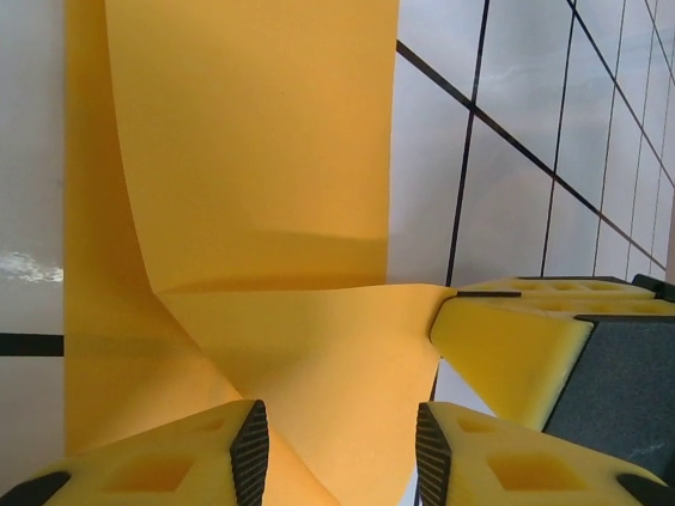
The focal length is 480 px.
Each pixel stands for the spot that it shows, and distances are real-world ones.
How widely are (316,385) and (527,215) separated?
0.163m

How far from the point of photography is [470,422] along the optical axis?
0.264ft

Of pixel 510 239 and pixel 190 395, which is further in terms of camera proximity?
pixel 510 239

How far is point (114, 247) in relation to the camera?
9.3 cm

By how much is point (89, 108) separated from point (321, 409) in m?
0.092

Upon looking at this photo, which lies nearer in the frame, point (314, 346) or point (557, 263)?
point (314, 346)

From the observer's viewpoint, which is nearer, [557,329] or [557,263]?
[557,329]

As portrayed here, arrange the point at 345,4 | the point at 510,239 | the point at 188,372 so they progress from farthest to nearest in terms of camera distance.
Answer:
1. the point at 510,239
2. the point at 345,4
3. the point at 188,372

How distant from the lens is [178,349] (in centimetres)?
10.5

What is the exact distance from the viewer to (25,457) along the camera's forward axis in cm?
8.4

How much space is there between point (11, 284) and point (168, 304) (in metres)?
0.029

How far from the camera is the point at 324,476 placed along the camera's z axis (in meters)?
0.138

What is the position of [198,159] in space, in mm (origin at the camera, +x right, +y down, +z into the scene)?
(-31, -21, 105)

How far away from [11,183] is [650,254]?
1.807 feet

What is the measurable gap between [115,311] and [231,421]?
0.034 meters

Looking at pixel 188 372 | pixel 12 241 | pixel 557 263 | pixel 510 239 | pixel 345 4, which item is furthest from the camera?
pixel 557 263

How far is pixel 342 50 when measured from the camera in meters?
0.135

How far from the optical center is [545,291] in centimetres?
14.5

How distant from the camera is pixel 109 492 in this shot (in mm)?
61

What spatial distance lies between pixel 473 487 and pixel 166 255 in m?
0.073

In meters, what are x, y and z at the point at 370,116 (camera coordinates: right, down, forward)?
(0.010, -0.042, 0.146)

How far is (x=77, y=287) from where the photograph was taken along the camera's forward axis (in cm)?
8.8

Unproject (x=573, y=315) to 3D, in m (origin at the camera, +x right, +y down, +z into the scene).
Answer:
(0.060, 0.016, 0.120)
